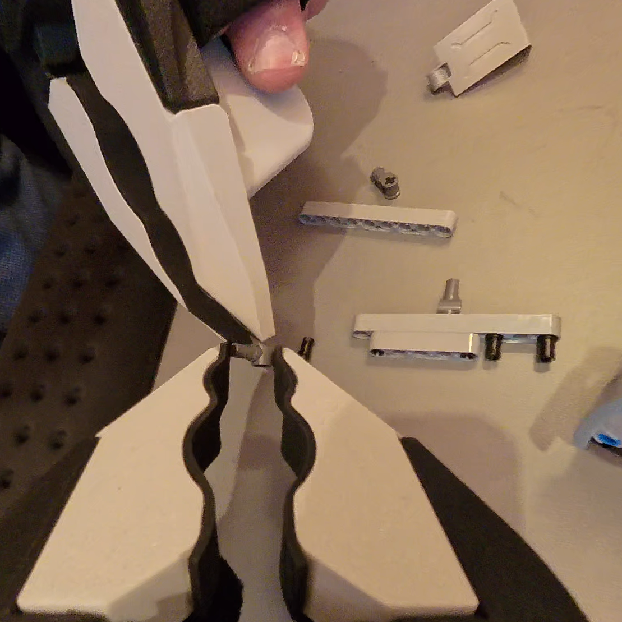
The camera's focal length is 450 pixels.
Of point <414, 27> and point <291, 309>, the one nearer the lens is point <291, 309>.
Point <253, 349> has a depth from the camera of fifteen centimetres.
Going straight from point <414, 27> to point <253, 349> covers twenty-two centimetres.
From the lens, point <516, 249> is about nineteen centimetres away.
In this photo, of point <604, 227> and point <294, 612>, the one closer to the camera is point <294, 612>.
